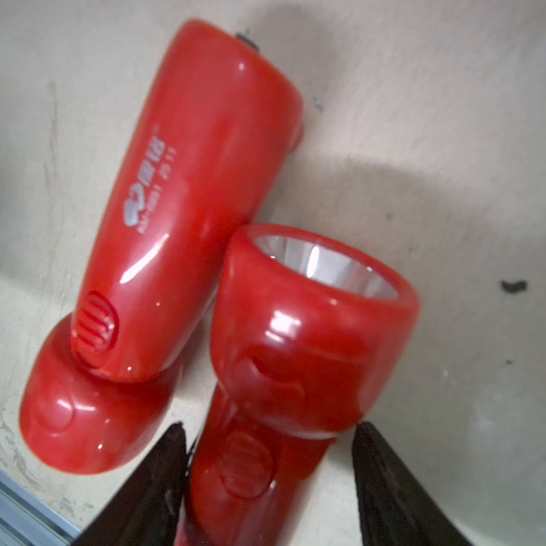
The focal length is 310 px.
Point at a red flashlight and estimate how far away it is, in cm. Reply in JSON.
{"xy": [218, 133], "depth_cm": 6.7}
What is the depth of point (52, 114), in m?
0.129
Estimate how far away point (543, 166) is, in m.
0.075
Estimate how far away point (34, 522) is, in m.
0.195
